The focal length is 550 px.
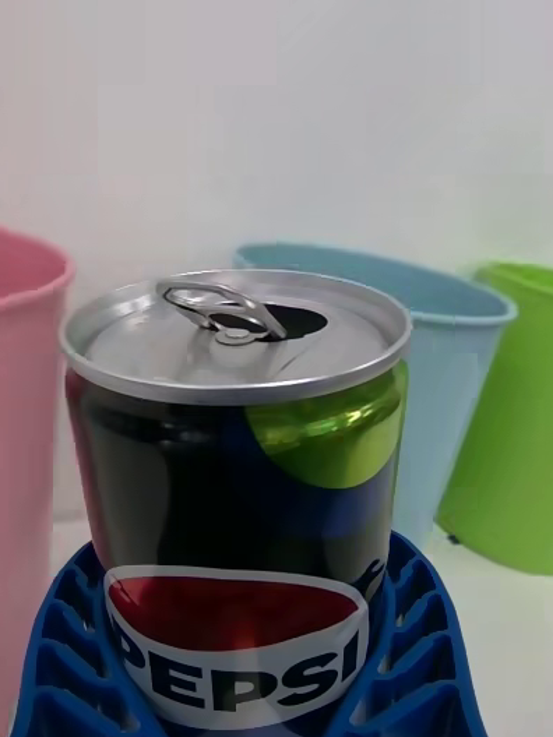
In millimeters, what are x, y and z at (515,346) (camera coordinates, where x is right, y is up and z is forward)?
(178, 16, 414)

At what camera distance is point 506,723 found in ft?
1.053

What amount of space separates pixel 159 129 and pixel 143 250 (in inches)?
2.98

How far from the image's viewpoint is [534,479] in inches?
16.75

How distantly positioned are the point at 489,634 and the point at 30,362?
353 mm

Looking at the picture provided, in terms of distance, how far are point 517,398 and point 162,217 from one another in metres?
0.290

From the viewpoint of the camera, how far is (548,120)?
18.00 inches

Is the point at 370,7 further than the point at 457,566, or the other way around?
the point at 457,566

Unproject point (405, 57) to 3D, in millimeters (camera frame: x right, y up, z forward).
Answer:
(91, 218, 382)

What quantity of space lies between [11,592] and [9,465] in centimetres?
6.6

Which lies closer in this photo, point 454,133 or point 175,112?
point 175,112

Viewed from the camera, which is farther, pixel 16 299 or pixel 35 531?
pixel 35 531

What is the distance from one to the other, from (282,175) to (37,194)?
0.529ft

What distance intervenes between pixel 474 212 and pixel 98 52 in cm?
31.4

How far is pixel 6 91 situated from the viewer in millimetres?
288

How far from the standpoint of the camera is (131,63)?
310 millimetres

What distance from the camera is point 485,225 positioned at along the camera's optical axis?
1.544 ft

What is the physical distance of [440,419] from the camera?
283 mm

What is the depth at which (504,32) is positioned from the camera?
0.409 m

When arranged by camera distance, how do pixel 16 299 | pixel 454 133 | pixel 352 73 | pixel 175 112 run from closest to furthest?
pixel 16 299 → pixel 175 112 → pixel 352 73 → pixel 454 133

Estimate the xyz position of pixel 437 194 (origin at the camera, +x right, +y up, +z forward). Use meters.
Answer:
(0.128, 0.139, 0.438)

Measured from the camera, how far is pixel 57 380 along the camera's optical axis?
0.225 m

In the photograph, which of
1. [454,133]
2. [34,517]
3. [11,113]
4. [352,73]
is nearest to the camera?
[34,517]
